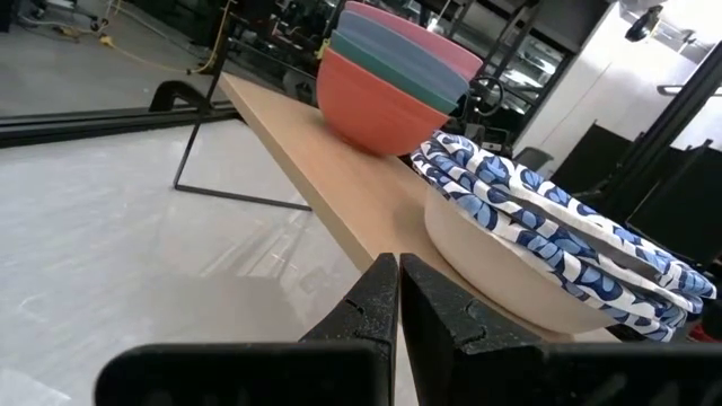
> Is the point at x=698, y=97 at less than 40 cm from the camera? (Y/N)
N.
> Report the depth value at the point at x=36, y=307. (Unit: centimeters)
Approximately 23.8 cm.
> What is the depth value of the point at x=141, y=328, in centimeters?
Approximately 26.4 cm.
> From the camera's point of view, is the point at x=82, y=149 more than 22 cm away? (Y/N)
Y.
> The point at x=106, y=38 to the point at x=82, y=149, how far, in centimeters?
Approximately 457.2 cm.
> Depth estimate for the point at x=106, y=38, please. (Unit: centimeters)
Approximately 387.1 cm.
